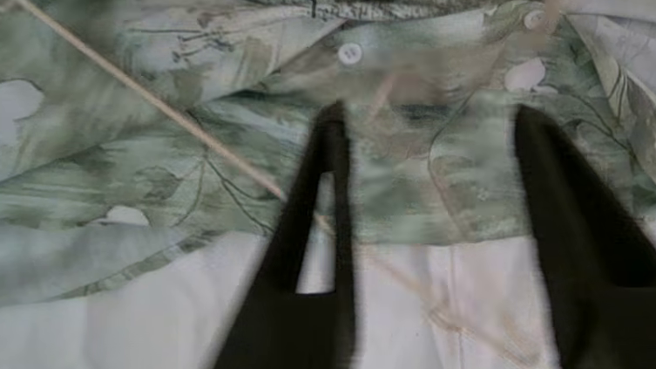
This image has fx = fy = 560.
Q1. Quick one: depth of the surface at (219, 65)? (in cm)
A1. 27

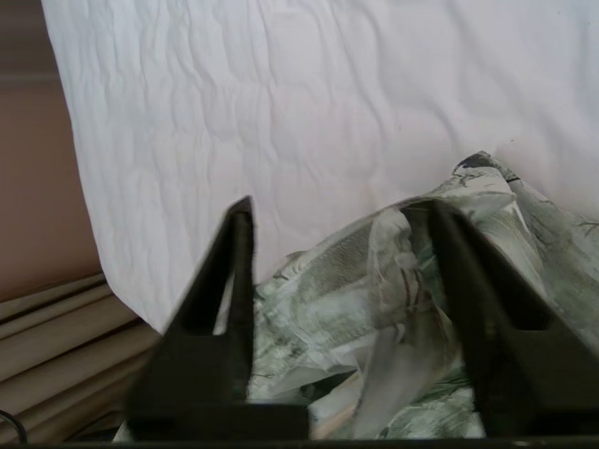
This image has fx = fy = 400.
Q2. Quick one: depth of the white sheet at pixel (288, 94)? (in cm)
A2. 36

